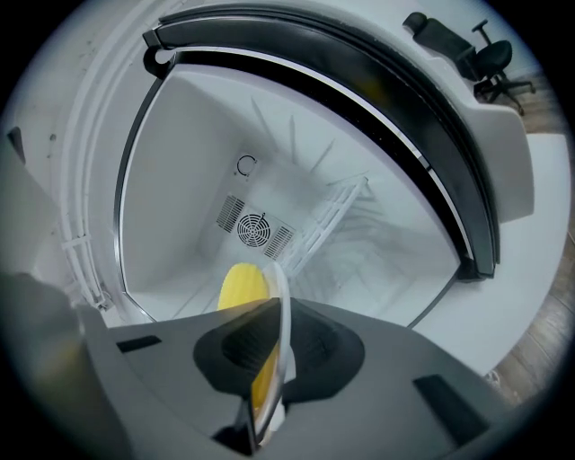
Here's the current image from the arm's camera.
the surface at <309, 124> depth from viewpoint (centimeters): 9.4
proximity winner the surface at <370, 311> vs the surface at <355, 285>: surface at <370, 311>
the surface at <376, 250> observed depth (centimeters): 26.5
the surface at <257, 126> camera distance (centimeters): 15.3
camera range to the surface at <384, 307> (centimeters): 17.2
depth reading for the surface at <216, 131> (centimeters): 18.2
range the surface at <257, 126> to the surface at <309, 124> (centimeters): 9.6
